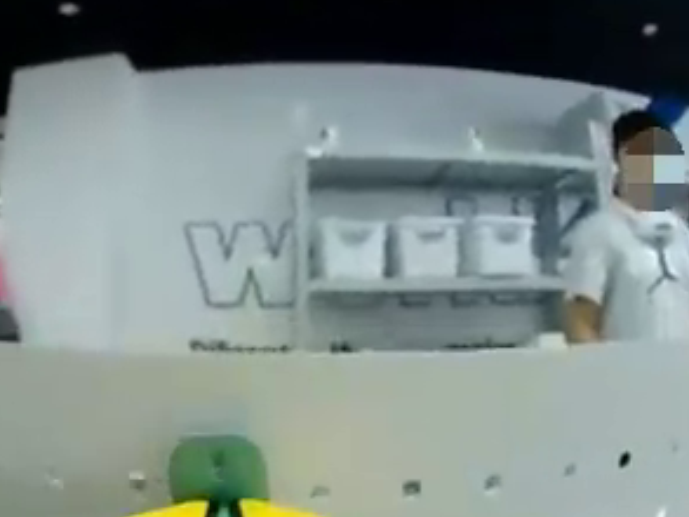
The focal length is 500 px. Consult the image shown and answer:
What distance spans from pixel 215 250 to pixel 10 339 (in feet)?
3.956

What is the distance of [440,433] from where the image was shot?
0.132 m

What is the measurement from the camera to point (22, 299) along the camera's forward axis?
222.4cm

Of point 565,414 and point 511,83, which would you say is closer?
point 565,414

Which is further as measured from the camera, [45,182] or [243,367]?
[45,182]

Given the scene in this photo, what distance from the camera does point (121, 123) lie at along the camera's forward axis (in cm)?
245.7

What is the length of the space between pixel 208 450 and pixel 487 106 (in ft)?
9.985

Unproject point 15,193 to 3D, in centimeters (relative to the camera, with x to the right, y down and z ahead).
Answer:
(-178.3, -37.7, 229.2)

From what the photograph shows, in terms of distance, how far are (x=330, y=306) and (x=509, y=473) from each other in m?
2.395

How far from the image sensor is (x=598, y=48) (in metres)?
2.793

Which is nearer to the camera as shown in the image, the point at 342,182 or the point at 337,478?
the point at 337,478

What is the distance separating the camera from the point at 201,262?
2.561m

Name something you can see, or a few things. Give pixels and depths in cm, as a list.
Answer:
- green hook (217, 473): 11.4 cm
- perforated plate (567, 489): 13.6 cm

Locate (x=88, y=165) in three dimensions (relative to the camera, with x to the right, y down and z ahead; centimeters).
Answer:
(-135.6, -51.7, 239.4)

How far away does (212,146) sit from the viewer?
103.46 inches

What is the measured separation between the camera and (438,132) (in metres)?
2.788

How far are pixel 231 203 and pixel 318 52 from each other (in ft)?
3.534

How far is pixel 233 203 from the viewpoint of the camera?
102.65 inches
